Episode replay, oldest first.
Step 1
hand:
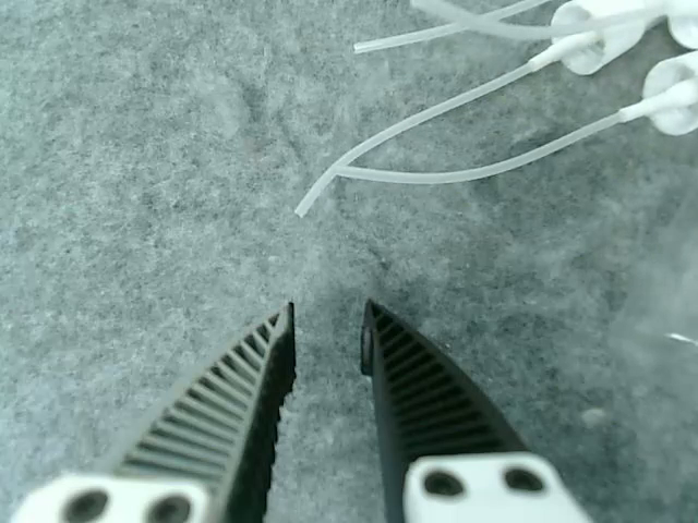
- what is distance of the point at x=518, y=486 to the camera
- Approximately 7.4 cm.
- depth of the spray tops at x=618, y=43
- Approximately 14.6 cm.
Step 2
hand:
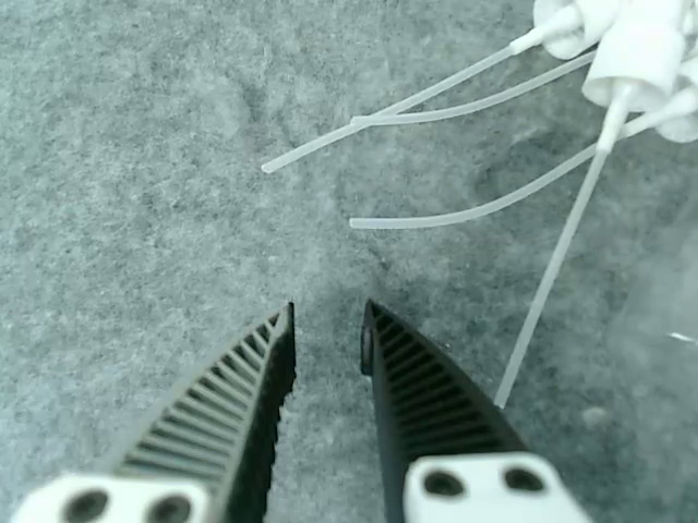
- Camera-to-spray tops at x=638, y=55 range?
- Approximately 13.5 cm.
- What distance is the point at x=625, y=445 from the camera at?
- Approximately 13.4 cm.
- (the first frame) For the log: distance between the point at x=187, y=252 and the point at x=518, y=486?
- Approximately 11.7 cm.
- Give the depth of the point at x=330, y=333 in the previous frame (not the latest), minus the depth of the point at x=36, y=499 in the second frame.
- 7.6 cm.
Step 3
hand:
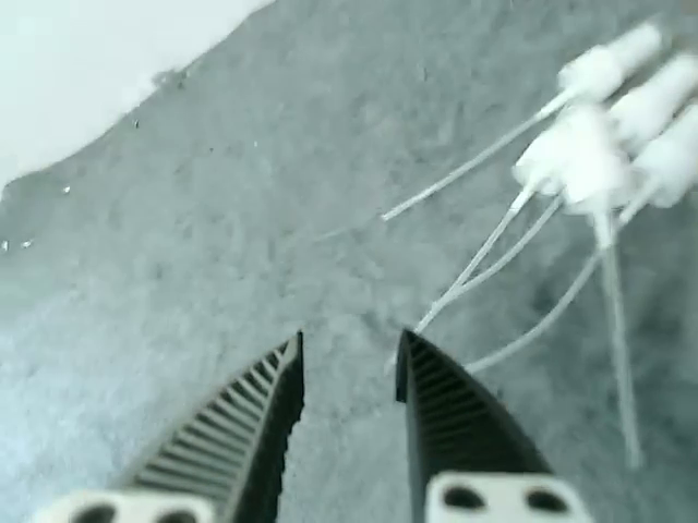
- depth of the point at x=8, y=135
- Approximately 61.0 cm.
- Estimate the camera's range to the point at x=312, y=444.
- Approximately 24.7 cm.
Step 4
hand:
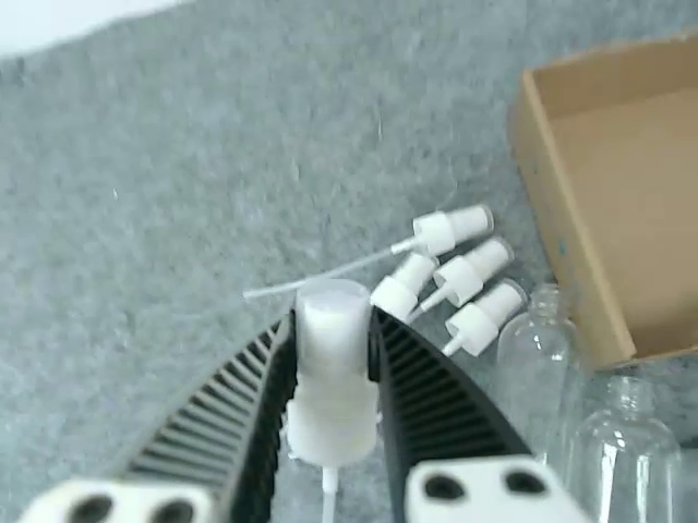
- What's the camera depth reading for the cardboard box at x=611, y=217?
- Approximately 29.9 cm.
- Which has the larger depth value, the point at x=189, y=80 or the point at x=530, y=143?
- The point at x=189, y=80.
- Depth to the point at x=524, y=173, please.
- Approximately 31.6 cm.
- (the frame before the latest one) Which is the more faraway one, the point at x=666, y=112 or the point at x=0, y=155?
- The point at x=0, y=155.
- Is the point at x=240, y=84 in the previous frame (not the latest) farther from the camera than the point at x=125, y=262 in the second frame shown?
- Yep.
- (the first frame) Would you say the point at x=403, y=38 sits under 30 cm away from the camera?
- Yep.
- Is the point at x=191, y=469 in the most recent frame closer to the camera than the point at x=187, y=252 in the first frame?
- Yep.
